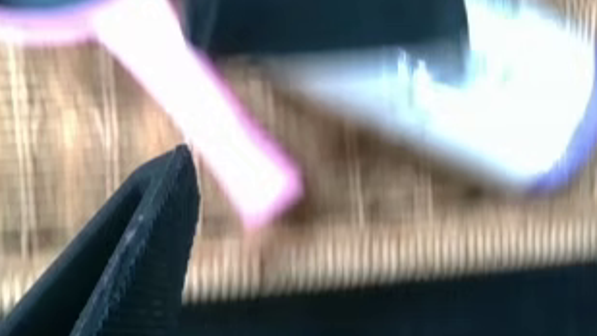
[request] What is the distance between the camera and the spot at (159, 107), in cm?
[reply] 24.3
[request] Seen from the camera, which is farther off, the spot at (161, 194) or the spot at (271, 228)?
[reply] spot at (271, 228)
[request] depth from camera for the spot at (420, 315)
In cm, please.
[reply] 25.3
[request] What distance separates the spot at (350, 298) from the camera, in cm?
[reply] 25.2
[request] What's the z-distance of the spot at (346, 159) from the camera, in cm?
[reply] 24.9
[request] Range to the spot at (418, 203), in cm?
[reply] 25.2
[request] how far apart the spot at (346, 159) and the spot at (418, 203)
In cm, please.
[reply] 3.5
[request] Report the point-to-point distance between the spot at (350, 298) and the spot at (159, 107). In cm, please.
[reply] 10.6
